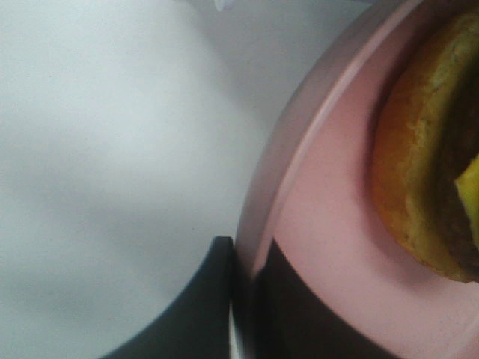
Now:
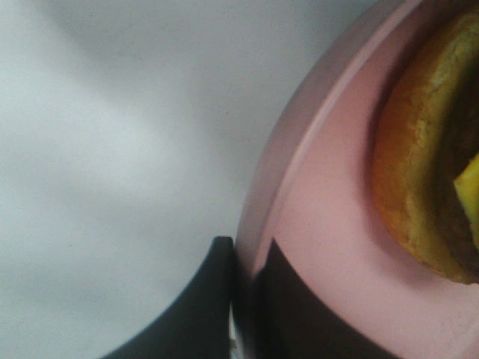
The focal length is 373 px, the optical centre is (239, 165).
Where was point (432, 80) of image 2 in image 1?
moved
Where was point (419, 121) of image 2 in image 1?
moved
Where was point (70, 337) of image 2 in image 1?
hidden
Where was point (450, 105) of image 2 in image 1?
moved
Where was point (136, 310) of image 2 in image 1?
hidden
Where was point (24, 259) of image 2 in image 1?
[161, 233]
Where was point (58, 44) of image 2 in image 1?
[208, 50]
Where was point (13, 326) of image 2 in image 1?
[145, 294]
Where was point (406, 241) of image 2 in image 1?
moved
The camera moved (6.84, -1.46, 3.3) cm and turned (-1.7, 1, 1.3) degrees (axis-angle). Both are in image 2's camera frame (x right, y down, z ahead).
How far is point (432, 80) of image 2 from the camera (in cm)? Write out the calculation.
In image 1: it moved, so can't triangulate
Depth ≈ 10.7 cm
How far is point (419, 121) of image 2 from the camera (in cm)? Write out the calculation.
In image 1: it moved, so can't triangulate
Depth ≈ 10.9 cm
